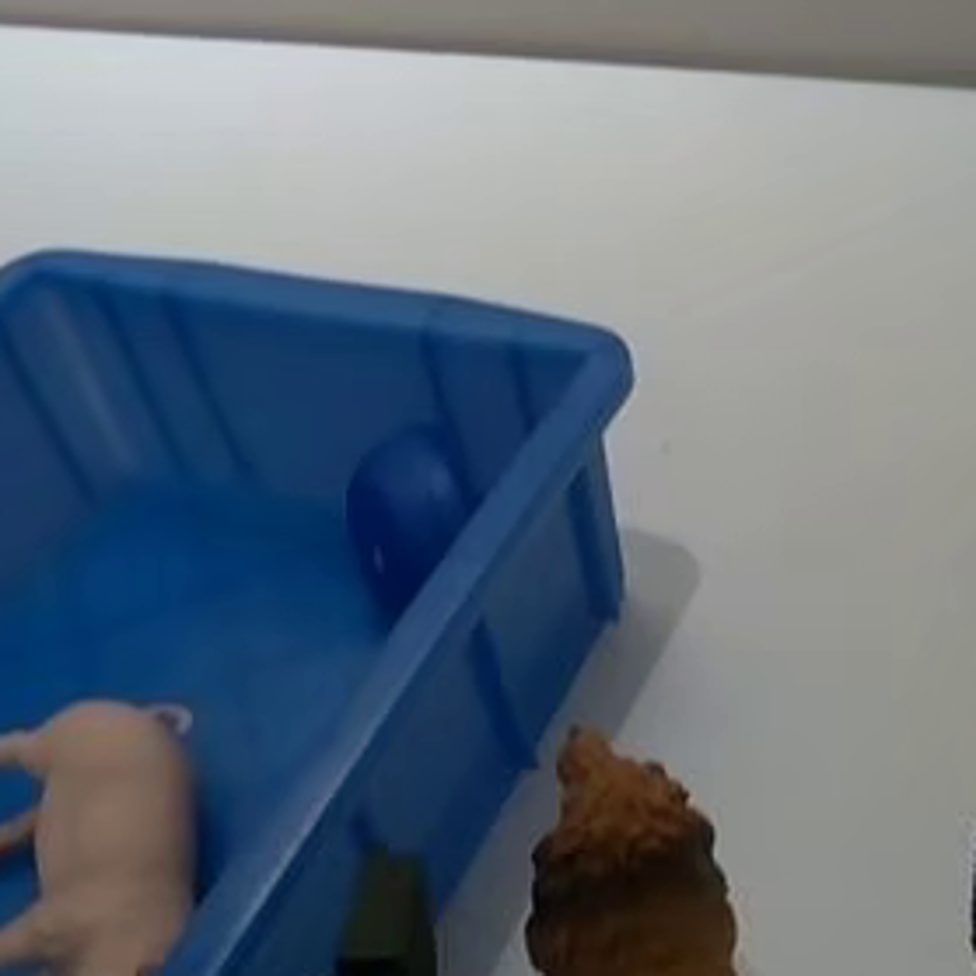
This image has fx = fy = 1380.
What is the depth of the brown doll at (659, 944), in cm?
21.8
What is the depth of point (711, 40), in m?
0.547
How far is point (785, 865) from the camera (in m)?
0.288
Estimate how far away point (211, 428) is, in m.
0.372
